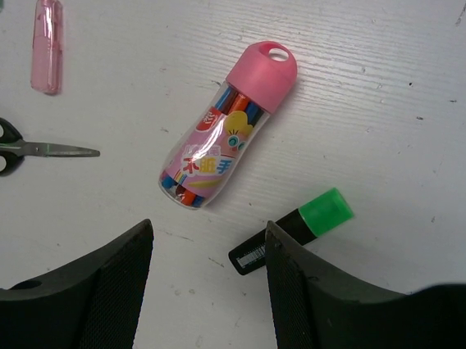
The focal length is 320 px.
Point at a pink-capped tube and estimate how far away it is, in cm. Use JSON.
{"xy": [47, 45], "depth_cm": 29.5}
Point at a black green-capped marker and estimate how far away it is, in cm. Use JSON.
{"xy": [326, 211], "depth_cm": 24.1}
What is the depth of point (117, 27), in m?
0.281
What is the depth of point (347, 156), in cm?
24.2
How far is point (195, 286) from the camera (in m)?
0.302
